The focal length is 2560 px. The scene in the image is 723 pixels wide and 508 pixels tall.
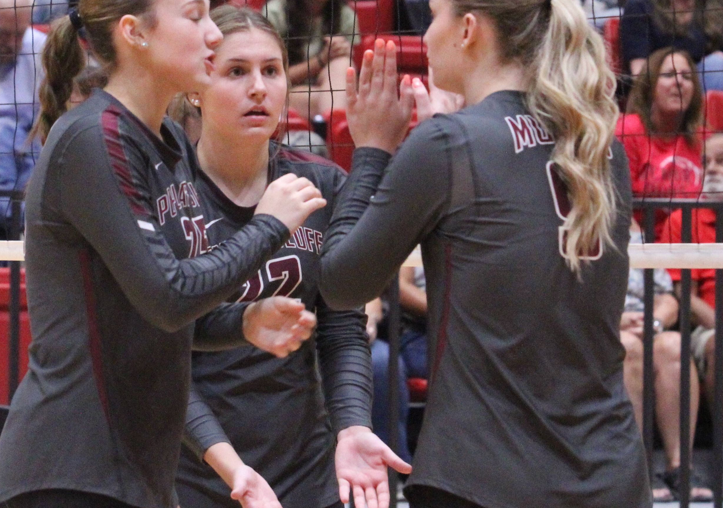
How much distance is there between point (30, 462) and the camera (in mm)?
3936

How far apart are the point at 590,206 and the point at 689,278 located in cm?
502

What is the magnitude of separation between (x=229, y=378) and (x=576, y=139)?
1526 mm

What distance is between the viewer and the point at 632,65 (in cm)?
1196

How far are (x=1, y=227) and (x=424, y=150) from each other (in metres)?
5.96

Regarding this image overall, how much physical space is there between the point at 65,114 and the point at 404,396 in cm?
520

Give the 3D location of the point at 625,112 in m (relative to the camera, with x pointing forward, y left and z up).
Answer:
(11.04, -1.14, 0.61)

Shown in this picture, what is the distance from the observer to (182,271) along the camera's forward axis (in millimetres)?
3893

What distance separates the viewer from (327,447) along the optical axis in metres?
5.28

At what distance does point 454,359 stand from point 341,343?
1.40m

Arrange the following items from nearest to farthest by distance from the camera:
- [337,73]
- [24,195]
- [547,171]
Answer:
[547,171] < [24,195] < [337,73]

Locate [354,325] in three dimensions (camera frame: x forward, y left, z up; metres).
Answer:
(5.29, 0.01, -0.15)

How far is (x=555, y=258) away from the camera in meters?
3.79

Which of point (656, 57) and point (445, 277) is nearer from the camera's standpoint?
point (445, 277)

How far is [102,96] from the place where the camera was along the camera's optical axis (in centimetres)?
425

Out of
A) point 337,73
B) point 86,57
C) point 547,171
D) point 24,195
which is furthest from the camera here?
point 337,73

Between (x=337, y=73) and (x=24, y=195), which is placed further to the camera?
(x=337, y=73)

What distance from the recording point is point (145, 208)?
13.1ft

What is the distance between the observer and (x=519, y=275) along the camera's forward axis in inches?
148

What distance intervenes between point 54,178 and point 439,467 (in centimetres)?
76

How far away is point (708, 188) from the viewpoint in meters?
10.5

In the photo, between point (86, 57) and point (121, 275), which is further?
point (86, 57)

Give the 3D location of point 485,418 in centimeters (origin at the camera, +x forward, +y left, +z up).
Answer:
(376, -18, -24)
